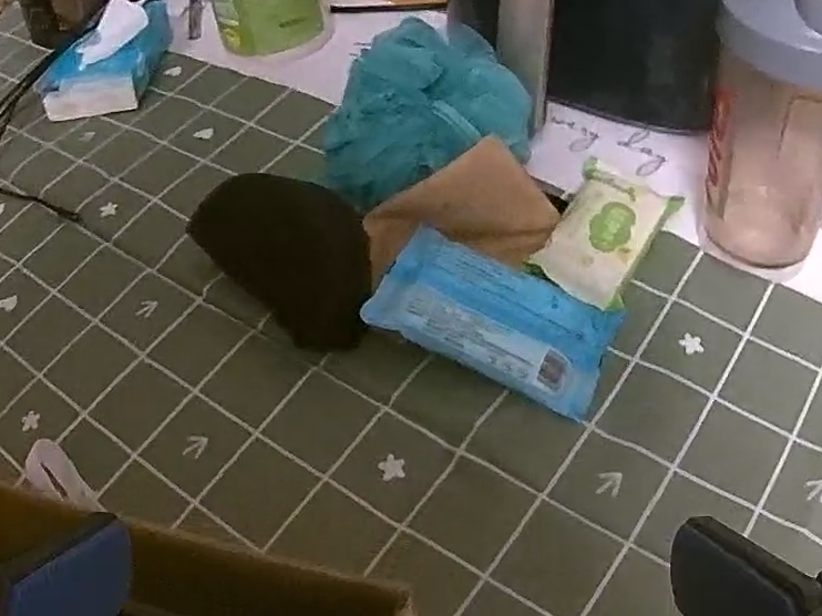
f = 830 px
Prompt: If the robot was trying to centre the blue wipes pack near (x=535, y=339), did its aim overshoot to the left?
Response: yes

Prompt: Suppose the image is mirrored so that its top and bottom trade places. Is the blue wipes pack then on the right or left side?
Response: right

